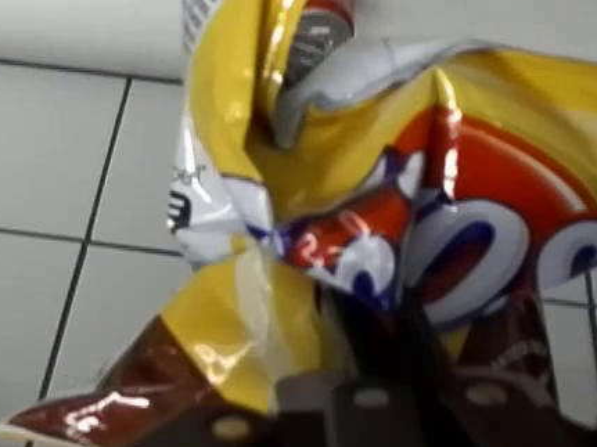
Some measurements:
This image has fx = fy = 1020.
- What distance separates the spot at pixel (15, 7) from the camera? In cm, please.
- Roughly 85.5 cm.
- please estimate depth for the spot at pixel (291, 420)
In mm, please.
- Maybe 130 mm.
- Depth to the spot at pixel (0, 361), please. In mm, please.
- Roughly 641 mm.
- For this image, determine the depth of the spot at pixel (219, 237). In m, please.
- The spot at pixel (219, 237) sits about 0.178 m away.
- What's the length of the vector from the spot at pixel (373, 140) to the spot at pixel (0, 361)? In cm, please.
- ~53.1 cm
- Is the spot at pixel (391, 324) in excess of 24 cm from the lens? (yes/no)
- No.
